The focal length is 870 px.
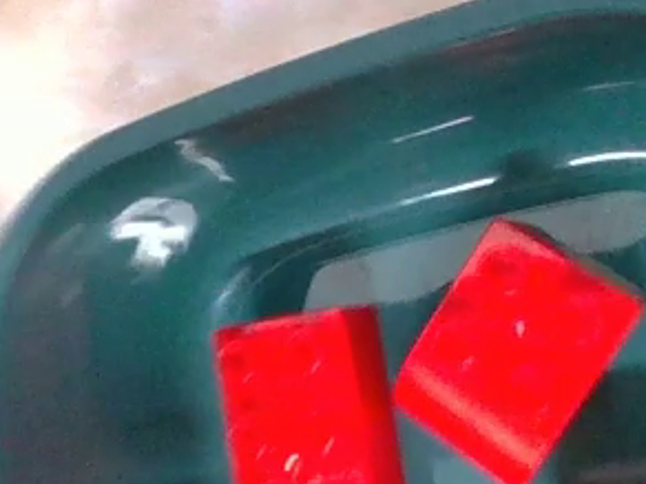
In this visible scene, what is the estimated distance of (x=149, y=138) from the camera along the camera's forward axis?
0.15m

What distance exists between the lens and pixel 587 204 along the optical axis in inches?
6.92

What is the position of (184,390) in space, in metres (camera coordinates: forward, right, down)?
(0.209, -0.033, 0.035)

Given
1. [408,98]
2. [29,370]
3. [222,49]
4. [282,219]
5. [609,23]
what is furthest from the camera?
[222,49]

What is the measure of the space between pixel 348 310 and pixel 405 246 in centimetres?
2.2

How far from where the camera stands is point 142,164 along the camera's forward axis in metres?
0.15

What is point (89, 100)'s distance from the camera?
0.775ft

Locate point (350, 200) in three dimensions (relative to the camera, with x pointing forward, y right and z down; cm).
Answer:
(19.0, 0.6, -0.9)

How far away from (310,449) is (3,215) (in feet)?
0.40

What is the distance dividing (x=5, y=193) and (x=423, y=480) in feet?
0.47

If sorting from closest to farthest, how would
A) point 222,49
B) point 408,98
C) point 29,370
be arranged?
point 408,98 < point 29,370 < point 222,49

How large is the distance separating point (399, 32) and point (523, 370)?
0.229 ft

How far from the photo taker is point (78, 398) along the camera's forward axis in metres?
0.18

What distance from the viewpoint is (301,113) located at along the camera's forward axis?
0.14m

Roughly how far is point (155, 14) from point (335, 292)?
89 mm

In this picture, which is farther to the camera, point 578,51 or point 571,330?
point 571,330

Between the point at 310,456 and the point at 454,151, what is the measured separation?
69mm

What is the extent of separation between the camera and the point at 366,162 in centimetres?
17.5

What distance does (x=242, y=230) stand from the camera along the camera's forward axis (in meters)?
0.20

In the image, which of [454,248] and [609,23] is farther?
[454,248]

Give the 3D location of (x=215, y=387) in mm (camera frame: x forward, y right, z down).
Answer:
(208, -26, 35)

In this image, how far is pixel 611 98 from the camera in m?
0.15

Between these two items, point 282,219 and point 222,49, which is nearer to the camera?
point 282,219
